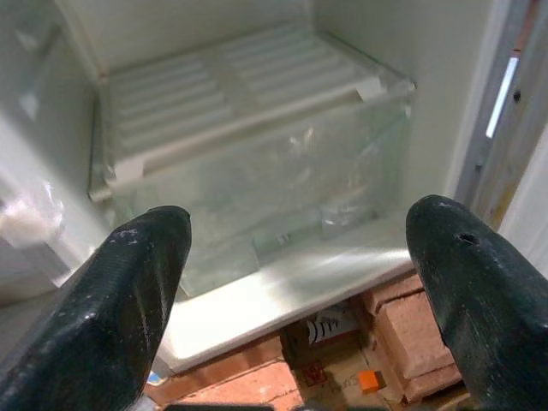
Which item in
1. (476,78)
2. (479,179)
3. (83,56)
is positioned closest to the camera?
(476,78)

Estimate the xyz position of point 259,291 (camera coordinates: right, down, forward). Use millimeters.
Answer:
(-24, 120, 501)

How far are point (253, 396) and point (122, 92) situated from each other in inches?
18.11

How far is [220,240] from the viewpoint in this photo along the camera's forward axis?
17.95 inches

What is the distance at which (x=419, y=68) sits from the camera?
391 millimetres

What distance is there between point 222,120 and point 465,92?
0.251m

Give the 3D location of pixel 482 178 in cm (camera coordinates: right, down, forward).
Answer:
(23.0, -3.3, 38.7)

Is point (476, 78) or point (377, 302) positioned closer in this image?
point (476, 78)

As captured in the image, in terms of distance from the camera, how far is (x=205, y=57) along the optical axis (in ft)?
1.607

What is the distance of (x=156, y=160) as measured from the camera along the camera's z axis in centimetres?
34.7

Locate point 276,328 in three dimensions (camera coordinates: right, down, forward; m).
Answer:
(0.002, 0.168, 0.488)

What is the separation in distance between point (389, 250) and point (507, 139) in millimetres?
231

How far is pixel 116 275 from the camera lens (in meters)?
0.064

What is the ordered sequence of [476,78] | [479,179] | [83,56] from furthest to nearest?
1. [83,56]
2. [479,179]
3. [476,78]

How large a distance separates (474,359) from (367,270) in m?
0.448

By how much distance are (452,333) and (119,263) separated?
7.3cm

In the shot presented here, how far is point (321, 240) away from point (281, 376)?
214mm

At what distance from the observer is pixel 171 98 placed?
0.417 metres

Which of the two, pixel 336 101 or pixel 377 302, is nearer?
pixel 336 101

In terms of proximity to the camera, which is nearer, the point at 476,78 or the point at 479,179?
the point at 476,78

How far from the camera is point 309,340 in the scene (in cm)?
68.2

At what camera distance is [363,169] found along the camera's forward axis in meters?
0.477

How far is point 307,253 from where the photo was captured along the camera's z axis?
0.533 m
